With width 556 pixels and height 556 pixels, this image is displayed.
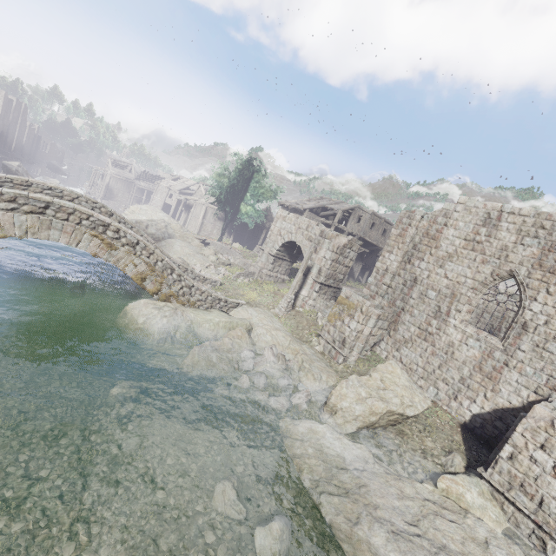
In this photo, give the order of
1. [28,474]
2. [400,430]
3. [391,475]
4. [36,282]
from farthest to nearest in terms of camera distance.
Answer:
[36,282] > [400,430] > [391,475] > [28,474]

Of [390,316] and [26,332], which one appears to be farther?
[390,316]

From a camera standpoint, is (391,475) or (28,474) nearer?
(28,474)

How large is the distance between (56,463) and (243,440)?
16.4ft

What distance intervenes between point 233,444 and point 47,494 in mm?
4669

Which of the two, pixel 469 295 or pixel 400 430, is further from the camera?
pixel 469 295

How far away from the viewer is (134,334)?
12969 mm

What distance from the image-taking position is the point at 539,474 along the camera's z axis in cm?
832

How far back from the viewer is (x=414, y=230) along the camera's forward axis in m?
15.7

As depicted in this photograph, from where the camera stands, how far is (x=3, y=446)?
6.80m

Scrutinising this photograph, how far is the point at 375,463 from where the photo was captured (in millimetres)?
9086

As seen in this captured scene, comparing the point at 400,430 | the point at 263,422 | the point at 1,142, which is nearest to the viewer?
the point at 263,422

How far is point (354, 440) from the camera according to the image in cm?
1041

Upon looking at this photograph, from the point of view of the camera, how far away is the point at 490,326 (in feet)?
66.5

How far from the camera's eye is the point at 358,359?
49.7ft

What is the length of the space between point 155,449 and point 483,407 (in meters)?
13.0

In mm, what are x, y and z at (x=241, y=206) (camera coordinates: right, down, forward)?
(-5151, -10240, 39719)

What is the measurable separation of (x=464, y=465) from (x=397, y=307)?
767 centimetres

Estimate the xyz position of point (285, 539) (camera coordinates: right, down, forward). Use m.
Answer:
(0.17, 5.94, 6.30)

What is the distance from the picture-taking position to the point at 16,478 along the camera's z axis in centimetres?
631

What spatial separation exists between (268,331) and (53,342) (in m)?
9.68

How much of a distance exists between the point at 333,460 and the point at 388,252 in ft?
38.2

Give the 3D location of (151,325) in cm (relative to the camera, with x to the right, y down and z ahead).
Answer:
(-596, 223, 1310)
